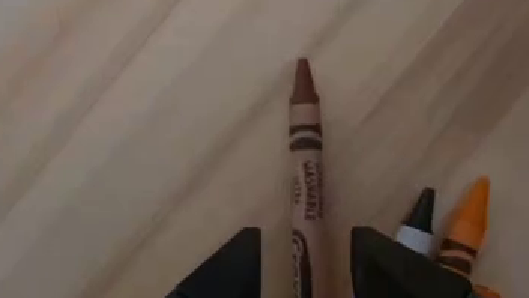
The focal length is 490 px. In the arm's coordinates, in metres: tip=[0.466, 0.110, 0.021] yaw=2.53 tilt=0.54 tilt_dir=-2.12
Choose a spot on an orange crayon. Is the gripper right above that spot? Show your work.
Orange crayon: at (466, 212)
Spot straight below the gripper: (313, 254)
Error right in the picture ≈ 0.038 m
Error up in the picture ≈ 0.010 m
Picture right, in the arm's axes = (cos(yaw), sin(yaw)) = (cos(2.53), sin(2.53)) = (-0.819, 0.574)
Picture up, in the arm's axes = (-sin(yaw), cos(yaw)) = (-0.574, -0.819)
Move = error right · picture right + error up · picture up = 0.038 · (-0.819, 0.574) + 0.010 · (-0.574, -0.819) = (-0.037, 0.014) m
Goal = tip + move = (0.466, 0.110) + (-0.037, 0.014) = (0.429, 0.124) m
Distance to move = √((-0.037)² + 0.014²) = 0.040 m
Lined up (within 0.02 m)? 0.040 ≥ 0.02, so no
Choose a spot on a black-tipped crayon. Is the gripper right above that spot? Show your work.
Black-tipped crayon: at (417, 215)
Spot straight below the gripper: (313, 254)
Error right in the picture ≈ 0.026 m
Error up in the picture ≈ 0.010 m
Picture right, in the arm's axes = (cos(yaw), sin(yaw)) = (cos(2.53), sin(2.53)) = (-0.819, 0.574)
Picture up, in the arm's axes = (-sin(yaw), cos(yaw)) = (-0.574, -0.819)
Move = error right · picture right + error up · picture up = 0.026 · (-0.819, 0.574) + 0.010 · (-0.574, -0.819) = (-0.027, 0.007) m
Goal = tip + move = (0.466, 0.110) + (-0.027, 0.007) = (0.439, 0.117) m
Distance to move = √((-0.027)² + 0.007²) = 0.028 m
Lined up (within 0.02 m)? 0.028 ≥ 0.02, so no
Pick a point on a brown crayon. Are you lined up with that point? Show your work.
Brown crayon: at (305, 179)
Spot straight below the gripper: (313, 254)
Error right in the picture ≈ -0.002 m
Error up in the picture ≈ 0.018 m
Picture right, in the arm's axes = (cos(yaw), sin(yaw)) = (cos(2.53), sin(2.53)) = (-0.819, 0.574)
Picture up, in the arm's axes = (-sin(yaw), cos(yaw)) = (-0.574, -0.819)
Move = error right · picture right + error up · picture up = -0.002 · (-0.819, 0.574) + 0.018 · (-0.574, -0.819) = (-0.009, -0.016) m
Goal = tip + move = (0.466, 0.110) + (-0.009, -0.016) = (0.457, 0.094) m
Distance to move = √((-0.009)² + (-0.016)²) = 0.018 m
Lined up (within 0.02 m)? 0.018 < 0.02, so yes
